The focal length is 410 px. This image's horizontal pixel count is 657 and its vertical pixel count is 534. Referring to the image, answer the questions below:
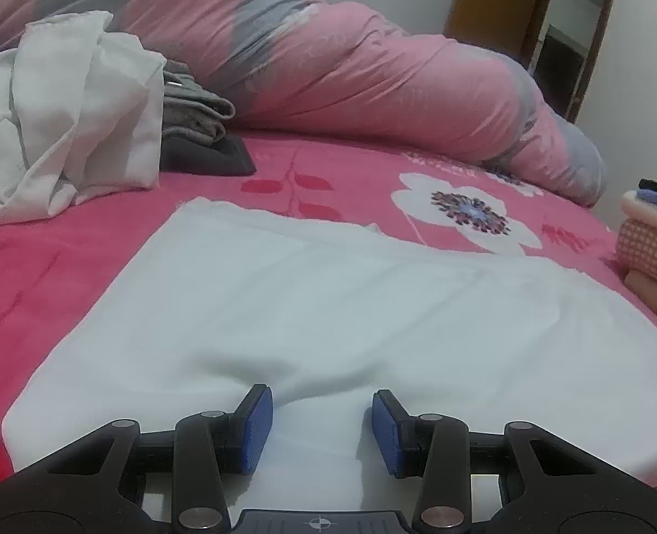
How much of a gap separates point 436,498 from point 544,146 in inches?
39.63

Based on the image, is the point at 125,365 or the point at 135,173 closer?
the point at 125,365

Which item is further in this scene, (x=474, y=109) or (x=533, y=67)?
(x=533, y=67)

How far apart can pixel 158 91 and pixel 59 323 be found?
25.5cm

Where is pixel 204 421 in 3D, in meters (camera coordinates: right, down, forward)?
(-0.031, 0.038, 0.094)

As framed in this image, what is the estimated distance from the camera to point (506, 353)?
195 mm

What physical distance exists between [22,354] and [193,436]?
125mm

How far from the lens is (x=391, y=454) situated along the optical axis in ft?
0.331

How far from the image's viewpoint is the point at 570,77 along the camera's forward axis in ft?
6.764

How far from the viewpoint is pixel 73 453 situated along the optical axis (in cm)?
7.1

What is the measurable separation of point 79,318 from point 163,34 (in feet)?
1.362

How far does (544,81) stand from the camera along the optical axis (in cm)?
227.5

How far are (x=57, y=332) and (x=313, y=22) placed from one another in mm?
533

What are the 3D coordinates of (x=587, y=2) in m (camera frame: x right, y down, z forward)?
(1.686, -1.787, 1.855)

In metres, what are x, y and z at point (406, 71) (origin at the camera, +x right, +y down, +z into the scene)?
(0.126, -0.319, 0.603)

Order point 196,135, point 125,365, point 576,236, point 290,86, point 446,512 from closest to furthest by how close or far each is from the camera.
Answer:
point 446,512
point 125,365
point 196,135
point 290,86
point 576,236

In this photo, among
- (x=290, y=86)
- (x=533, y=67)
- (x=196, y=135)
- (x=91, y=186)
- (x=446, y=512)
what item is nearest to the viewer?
(x=446, y=512)

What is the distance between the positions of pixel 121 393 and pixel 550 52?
3.039m

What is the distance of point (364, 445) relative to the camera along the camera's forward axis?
5.21 inches

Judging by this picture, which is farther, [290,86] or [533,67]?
[533,67]

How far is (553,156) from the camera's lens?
0.883m

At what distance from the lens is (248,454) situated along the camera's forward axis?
3.70 inches

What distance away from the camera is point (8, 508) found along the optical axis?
0.046m
